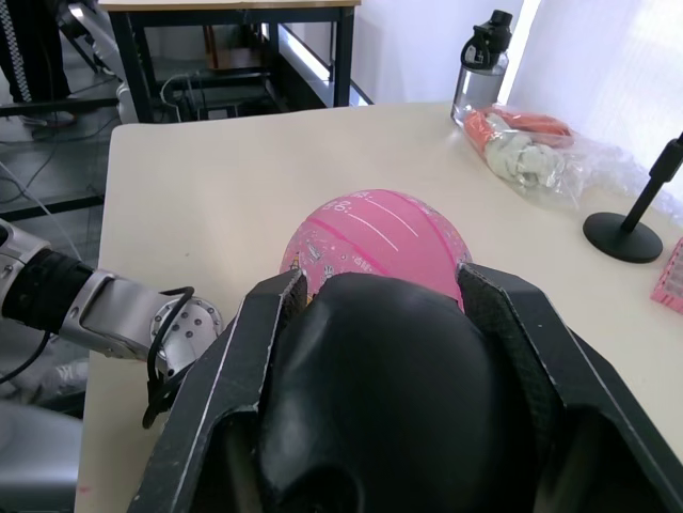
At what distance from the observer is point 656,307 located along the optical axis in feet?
1.659

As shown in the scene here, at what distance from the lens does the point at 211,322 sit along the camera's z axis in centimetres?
34.6

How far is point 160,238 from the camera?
544mm

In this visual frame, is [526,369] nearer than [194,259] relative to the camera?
Yes

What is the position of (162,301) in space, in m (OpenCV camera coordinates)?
(-0.152, 0.040, 0.345)

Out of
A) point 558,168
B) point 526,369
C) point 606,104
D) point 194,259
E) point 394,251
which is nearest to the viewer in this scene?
point 526,369

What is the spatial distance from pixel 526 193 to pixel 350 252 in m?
0.458

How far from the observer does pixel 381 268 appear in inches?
11.89

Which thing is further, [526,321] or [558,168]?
[558,168]

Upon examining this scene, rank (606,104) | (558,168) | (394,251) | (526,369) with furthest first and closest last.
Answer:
(606,104) > (558,168) > (394,251) > (526,369)

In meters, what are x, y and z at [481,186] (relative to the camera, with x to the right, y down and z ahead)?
(0.224, -0.110, 0.677)

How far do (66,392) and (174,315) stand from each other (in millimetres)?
956

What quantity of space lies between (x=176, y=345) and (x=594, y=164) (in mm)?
622

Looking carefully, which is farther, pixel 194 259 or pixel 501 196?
pixel 501 196

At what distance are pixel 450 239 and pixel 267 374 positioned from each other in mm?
288

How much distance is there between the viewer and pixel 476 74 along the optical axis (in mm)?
770

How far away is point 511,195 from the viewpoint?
66.3 centimetres

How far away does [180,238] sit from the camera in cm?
54.6

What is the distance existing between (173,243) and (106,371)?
19.1 centimetres

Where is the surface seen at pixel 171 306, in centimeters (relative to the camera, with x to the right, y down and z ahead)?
(-14.3, 4.3, 34.1)

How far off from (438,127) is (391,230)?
1.921 ft

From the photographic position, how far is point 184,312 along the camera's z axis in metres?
0.340

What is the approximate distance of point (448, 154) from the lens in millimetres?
751
